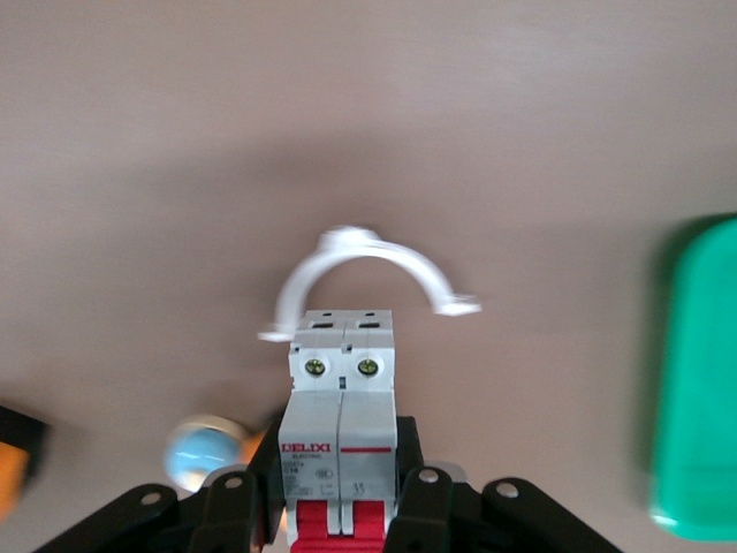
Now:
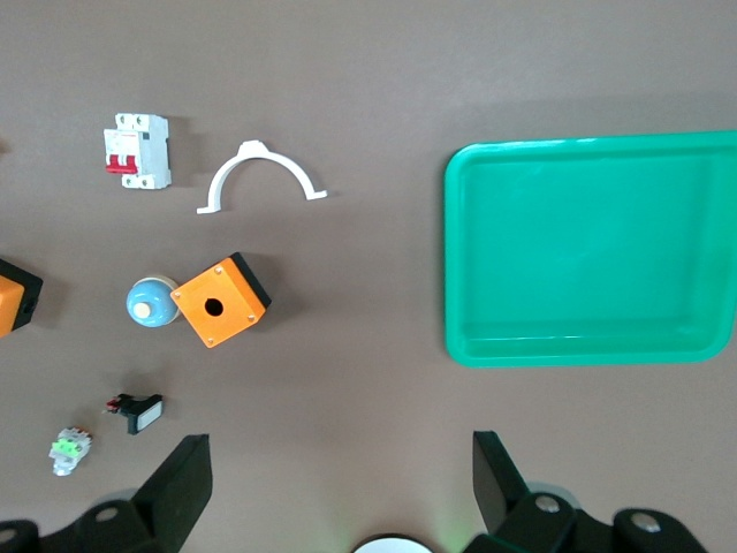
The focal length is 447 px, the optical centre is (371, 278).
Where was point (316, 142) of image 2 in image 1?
[450, 220]
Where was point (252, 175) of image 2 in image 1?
[346, 275]
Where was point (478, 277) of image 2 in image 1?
[705, 405]
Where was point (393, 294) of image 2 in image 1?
[565, 432]
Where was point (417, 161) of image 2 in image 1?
[619, 241]
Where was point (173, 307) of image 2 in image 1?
hidden
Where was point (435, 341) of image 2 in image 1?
[627, 492]
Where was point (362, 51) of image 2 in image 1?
[534, 65]
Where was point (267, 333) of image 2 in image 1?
hidden
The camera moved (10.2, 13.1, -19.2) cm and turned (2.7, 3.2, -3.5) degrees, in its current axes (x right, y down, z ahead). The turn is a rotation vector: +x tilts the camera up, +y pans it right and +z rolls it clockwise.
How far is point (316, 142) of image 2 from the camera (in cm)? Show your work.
Match in image 1: (450, 220)
Lens distortion: small
Corrected for the turn = (450, 220) rotated by (-2.7, -3.2, 3.5) degrees = (427, 246)
Parallax in x = 427 − 316 = 111 px
Pixels from centre = 427 − 371 = 56 px
Depth = (focal length × move right − pixels from centre × move ahead) ÷ parallax = (447 × 10.2 − 56 × (-19.2)) ÷ 111 = (4559.4 − (-1075.2)) ÷ 111 = 5634.6 ÷ 111 = 50.8 cm
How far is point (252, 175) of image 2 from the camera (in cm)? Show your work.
Match in image 1: (346, 275)
Lens distortion: small
Corrected for the turn = (346, 275) rotated by (-2.7, -3.2, 3.5) degrees = (320, 294)
Parallax in y = 294 − 175 = 119 px
Pixels from centre = 294 − 278 = 16 px
Depth = (focal length × move down − pixels from centre × move ahead) ÷ parallax = (447 × 13.1 − 16 × (-19.2)) ÷ 119 = (5855.7 − (-307.2)) ÷ 119 = 6162.9 ÷ 119 = 51.8 cm
